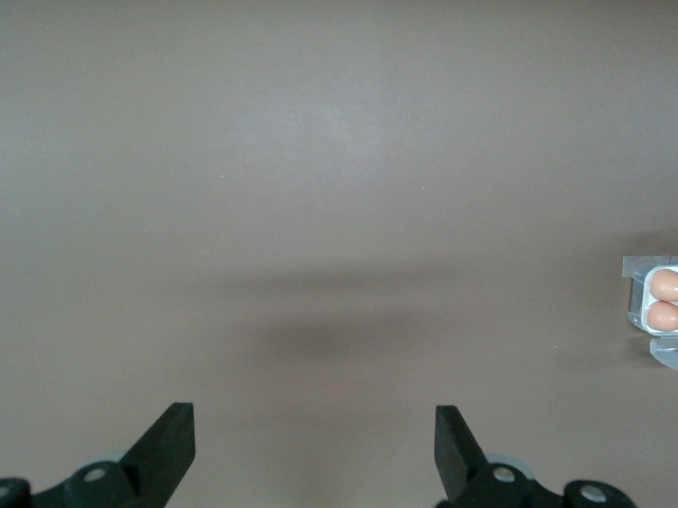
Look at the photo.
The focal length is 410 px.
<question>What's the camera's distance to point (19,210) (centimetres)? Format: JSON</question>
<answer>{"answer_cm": 55.8}</answer>
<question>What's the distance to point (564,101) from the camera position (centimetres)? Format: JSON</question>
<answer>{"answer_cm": 54.5}</answer>
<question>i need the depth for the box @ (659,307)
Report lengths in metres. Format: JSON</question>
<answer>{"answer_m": 0.560}</answer>
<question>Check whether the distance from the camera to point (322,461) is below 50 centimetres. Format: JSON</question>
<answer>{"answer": false}</answer>
